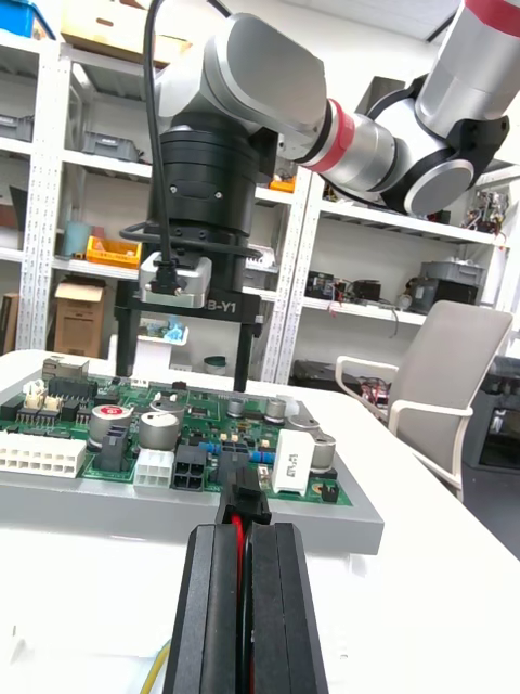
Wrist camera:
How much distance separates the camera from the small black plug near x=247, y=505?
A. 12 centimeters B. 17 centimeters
A.
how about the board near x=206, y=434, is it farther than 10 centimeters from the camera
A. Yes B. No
A.
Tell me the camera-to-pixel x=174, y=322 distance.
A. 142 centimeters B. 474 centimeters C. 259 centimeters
C.
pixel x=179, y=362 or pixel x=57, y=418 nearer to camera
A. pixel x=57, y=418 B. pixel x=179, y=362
A.
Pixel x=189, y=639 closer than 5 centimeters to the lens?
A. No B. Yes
A.
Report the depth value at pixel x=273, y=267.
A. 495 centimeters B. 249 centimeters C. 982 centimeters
B.
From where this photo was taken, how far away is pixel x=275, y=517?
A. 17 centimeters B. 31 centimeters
A.
